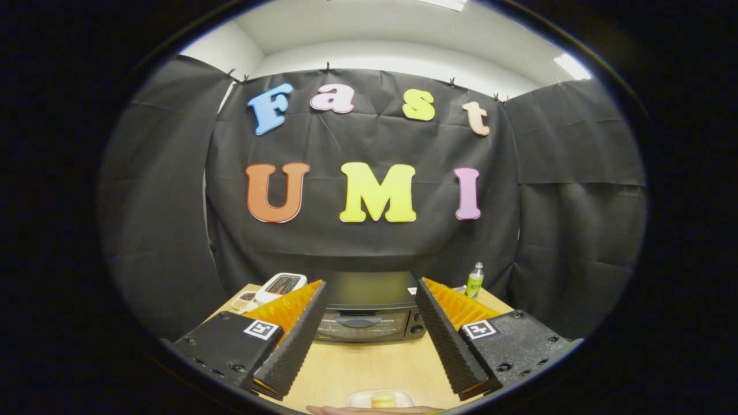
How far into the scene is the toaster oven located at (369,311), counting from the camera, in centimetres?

38.3

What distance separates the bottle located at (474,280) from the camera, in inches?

23.4

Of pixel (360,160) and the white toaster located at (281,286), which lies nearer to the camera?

white toaster located at (281,286)

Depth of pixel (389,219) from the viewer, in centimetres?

83.2

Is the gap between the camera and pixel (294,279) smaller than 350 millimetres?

No

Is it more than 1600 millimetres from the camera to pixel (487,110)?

No

